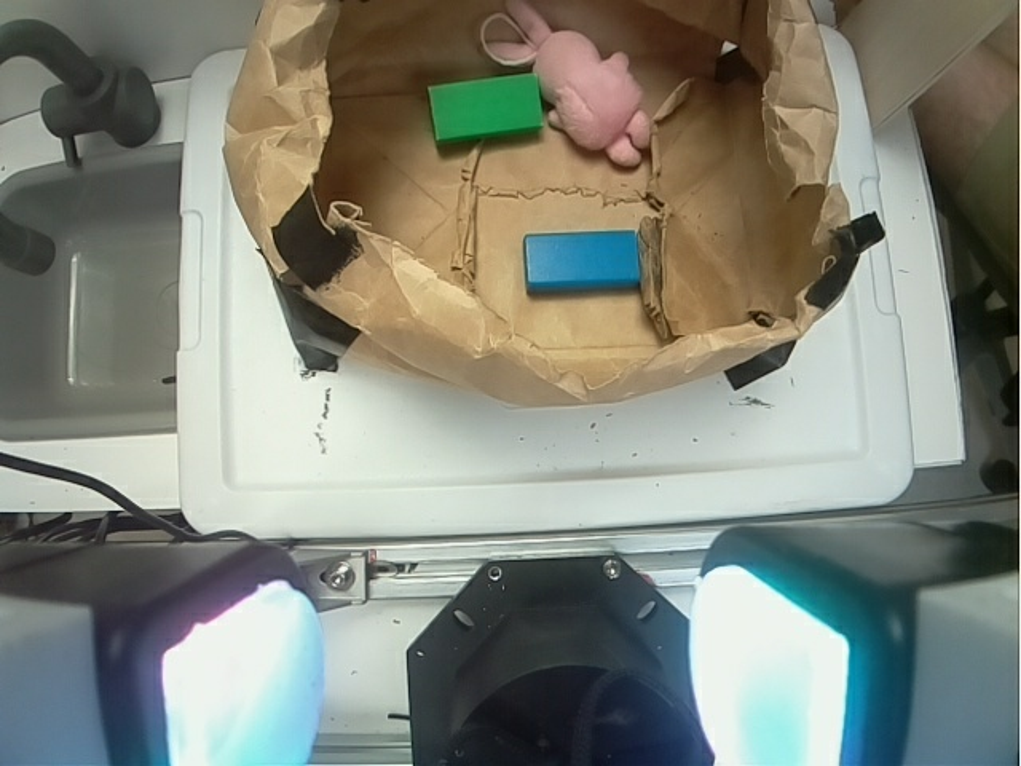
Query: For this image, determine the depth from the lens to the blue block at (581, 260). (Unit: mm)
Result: Around 285 mm.
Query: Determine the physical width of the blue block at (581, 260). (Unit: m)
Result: 0.033 m wide.
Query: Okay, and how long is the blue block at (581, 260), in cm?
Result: I'd put the blue block at (581, 260) at 6.2 cm.
